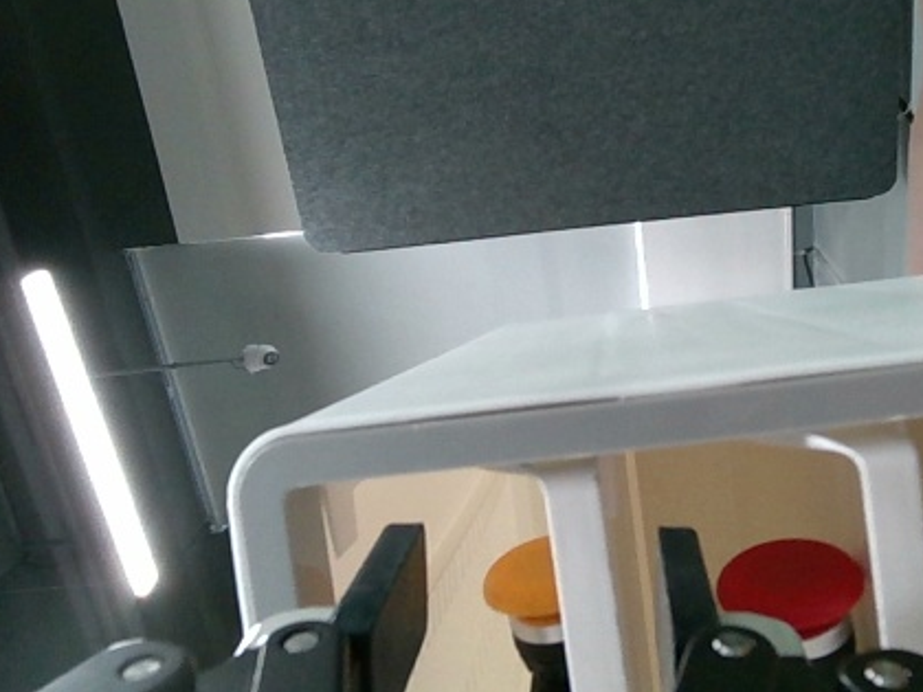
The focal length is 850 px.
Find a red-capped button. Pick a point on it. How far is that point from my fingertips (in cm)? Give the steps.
Where the fingertips would meet: pixel (535, 601), depth ~ 16.4 cm
Red-capped button: pixel (805, 583), depth ~ 22.3 cm
Ahead = object depth - fingertip depth = 22.3 - 16.4 = 5.9 cm
Right of the fingertips ~ 6.7 cm
Down from the fingertips ~ 1.8 cm
Distance = sqrt(ahead**2 + right**2 + down**2) = sqrt(5.9**2 + 6.7**2 + 1.8**2) = 9.1 cm
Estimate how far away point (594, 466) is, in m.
0.176
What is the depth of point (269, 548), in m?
0.176
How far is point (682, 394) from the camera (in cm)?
17.2
